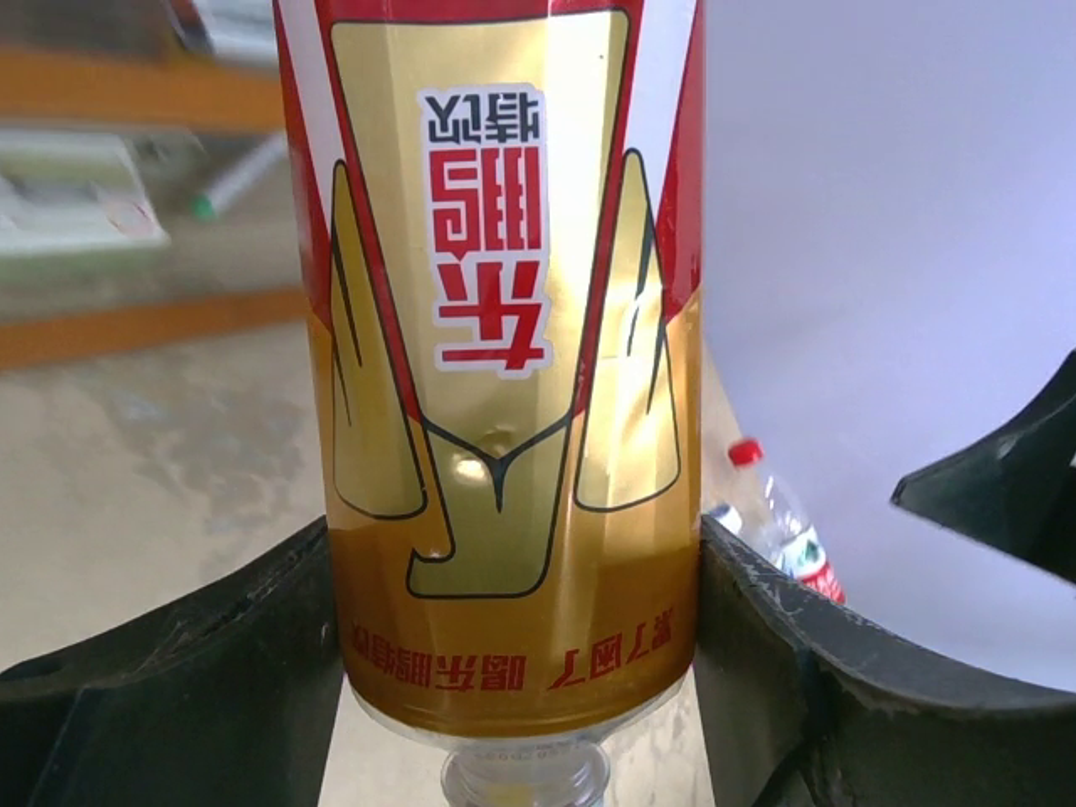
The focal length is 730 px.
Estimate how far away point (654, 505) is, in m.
0.108
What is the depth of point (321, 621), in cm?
11.5
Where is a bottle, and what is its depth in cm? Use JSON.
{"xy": [496, 118], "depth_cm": 8.8}
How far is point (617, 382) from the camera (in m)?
0.101
